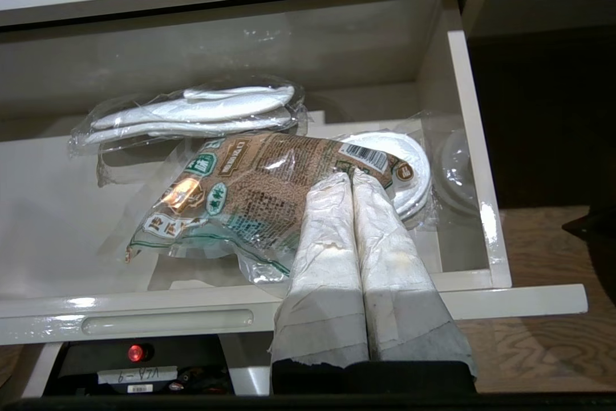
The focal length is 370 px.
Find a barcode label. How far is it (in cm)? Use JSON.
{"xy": [373, 157], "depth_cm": 37.0}
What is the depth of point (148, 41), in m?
0.382
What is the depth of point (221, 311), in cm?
27.9
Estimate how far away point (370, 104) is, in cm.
49.4
